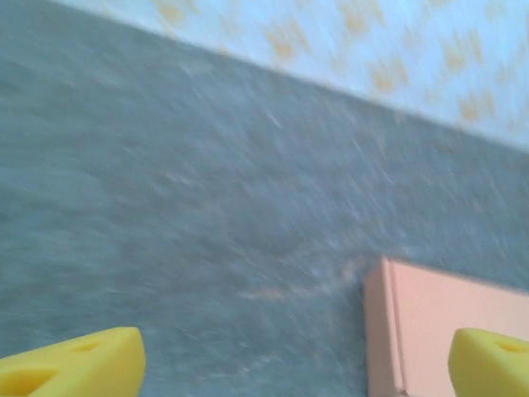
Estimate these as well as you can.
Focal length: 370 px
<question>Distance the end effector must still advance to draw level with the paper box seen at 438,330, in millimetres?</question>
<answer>142 millimetres</answer>
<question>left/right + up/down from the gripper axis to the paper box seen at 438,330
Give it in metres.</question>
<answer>right: 0.106 metres / down: 0.132 metres</answer>
